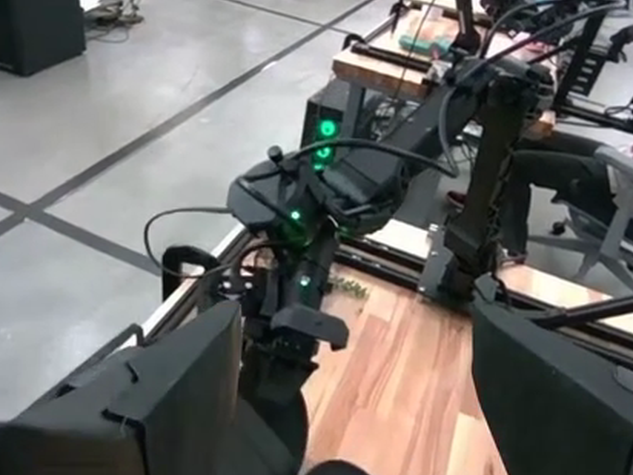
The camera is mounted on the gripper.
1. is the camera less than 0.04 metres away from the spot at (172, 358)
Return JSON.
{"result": false}
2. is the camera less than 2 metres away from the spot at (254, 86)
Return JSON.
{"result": false}
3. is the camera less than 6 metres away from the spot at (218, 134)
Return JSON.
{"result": true}
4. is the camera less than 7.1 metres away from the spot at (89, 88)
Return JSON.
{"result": true}
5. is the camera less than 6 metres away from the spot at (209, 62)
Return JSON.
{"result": true}
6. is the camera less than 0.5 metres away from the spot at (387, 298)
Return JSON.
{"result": false}
